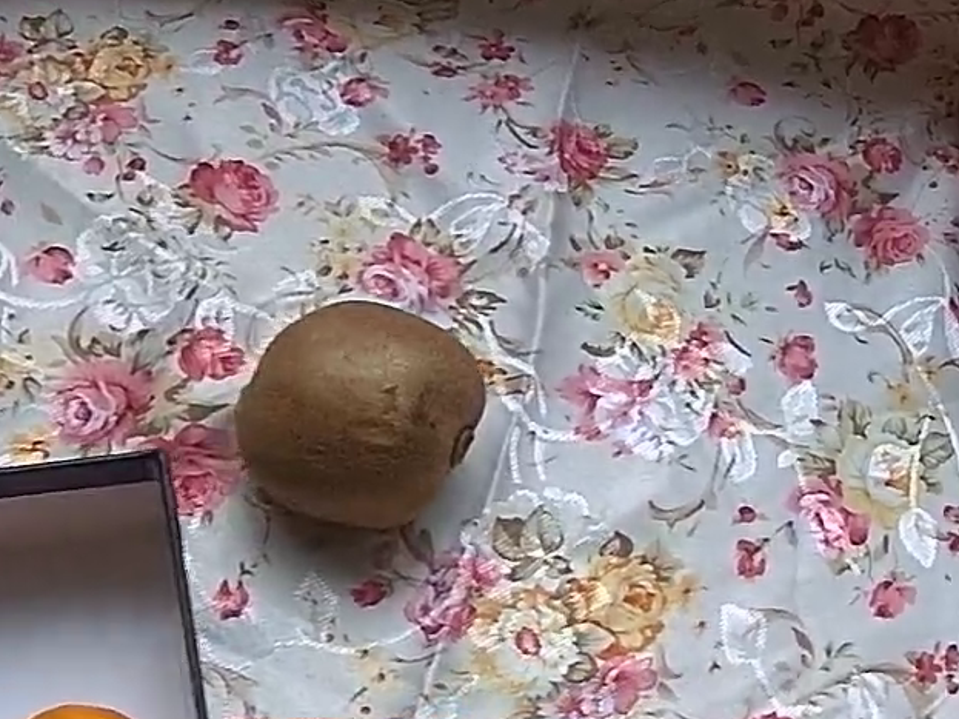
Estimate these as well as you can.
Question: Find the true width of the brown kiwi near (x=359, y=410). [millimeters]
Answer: ~49 millimeters

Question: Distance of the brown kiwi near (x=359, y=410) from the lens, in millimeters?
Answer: ~242 millimeters

